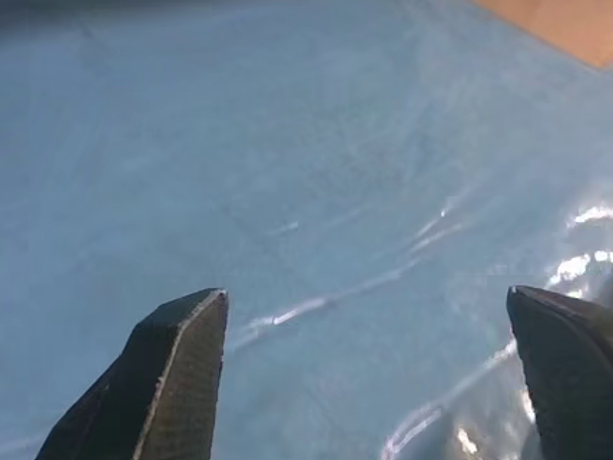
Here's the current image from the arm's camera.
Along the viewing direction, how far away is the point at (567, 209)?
31.4 cm
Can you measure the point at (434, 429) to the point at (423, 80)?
26.7 cm
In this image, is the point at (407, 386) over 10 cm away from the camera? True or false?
True
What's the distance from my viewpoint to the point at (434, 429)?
20.1 cm
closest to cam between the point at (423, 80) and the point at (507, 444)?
The point at (507, 444)
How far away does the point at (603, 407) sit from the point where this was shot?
7.1 cm
